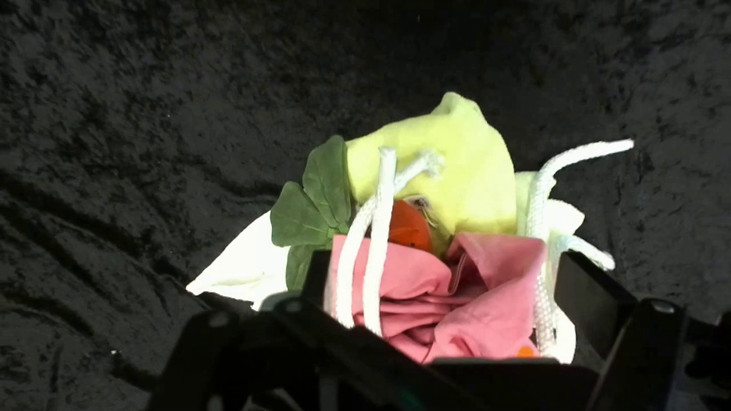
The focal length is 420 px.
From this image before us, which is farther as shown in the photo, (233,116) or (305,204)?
(233,116)

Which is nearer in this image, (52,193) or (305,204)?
(305,204)

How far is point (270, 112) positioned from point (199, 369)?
362 millimetres

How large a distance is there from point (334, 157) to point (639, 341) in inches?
11.83

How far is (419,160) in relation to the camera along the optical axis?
1.209 feet

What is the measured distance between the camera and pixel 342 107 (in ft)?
1.386

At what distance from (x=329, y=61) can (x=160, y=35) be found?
16.4 cm

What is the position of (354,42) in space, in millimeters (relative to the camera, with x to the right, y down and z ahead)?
(-12, -162, 409)

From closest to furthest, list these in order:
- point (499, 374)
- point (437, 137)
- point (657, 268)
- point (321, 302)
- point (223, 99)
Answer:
point (499, 374), point (321, 302), point (437, 137), point (223, 99), point (657, 268)

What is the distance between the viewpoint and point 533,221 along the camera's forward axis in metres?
0.404

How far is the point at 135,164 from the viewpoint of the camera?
43.1 centimetres

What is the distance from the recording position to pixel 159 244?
0.450 m

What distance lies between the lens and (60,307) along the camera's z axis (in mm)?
465

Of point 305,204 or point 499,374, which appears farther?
point 305,204

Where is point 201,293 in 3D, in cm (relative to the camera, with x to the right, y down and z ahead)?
(-18.3, 9.4, 46.2)

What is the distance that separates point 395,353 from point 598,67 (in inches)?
16.96

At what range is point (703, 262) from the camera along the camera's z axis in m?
0.466

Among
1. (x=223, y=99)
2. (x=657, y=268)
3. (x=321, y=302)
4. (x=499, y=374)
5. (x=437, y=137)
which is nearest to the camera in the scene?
(x=499, y=374)

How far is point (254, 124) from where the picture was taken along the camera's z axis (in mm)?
425

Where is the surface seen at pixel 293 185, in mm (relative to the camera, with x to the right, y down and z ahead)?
(-69, -21, 394)

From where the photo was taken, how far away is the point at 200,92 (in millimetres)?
417

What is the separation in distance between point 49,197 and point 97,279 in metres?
0.098

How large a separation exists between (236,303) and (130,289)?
4.60 inches
